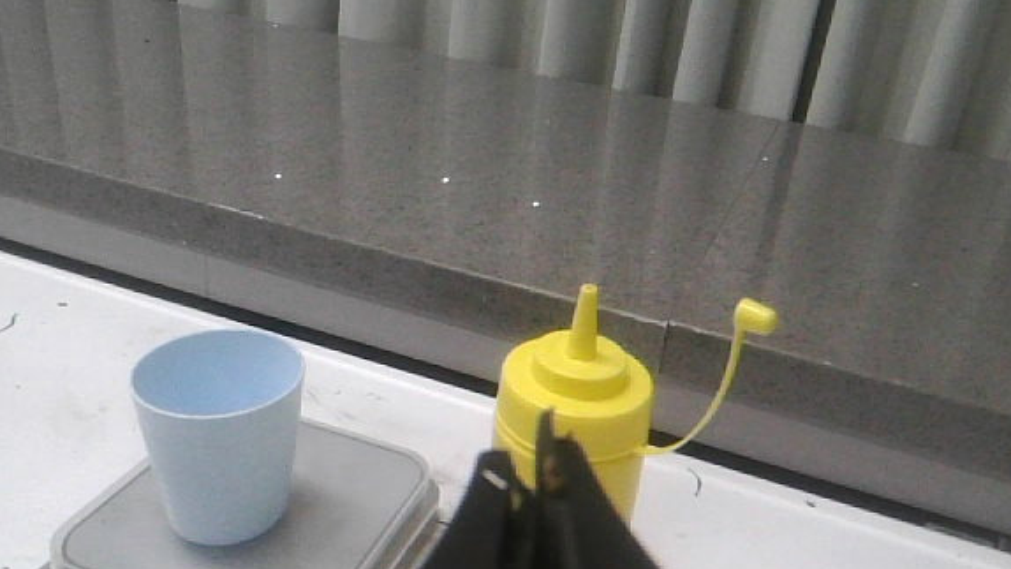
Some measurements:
the cup span: 0.100 metres
